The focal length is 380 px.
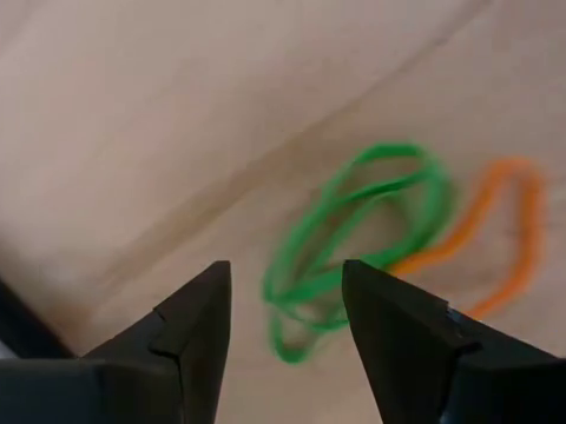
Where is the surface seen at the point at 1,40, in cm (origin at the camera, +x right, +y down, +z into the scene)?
(-9.8, -6.0, 12.4)

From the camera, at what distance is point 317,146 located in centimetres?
13.5

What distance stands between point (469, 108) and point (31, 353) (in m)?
0.184

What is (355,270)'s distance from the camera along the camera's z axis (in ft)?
0.326

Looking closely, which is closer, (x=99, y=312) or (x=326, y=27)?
(x=326, y=27)

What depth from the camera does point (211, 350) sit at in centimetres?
8.1

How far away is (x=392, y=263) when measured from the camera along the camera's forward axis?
0.474ft

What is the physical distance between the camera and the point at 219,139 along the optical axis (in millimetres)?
134

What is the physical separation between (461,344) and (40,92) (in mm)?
147

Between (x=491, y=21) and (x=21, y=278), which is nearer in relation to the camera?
(x=491, y=21)

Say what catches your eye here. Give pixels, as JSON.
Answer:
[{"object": "green rubber band", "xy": [347, 240]}]

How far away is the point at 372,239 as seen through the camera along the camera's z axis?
14.3cm

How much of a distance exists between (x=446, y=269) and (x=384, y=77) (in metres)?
0.073

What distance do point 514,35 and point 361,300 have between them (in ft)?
0.330

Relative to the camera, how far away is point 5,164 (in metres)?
0.135

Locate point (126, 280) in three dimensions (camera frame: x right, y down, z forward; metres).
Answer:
(-0.062, 0.027, 0.147)

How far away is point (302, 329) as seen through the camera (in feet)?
0.498
